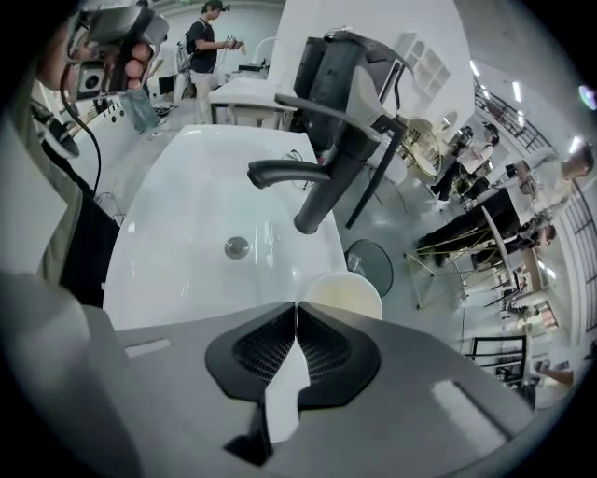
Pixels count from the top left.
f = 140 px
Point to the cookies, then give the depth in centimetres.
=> The camera can't see the cookies from here.
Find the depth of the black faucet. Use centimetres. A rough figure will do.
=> Roughly 14 centimeters from the viewpoint.
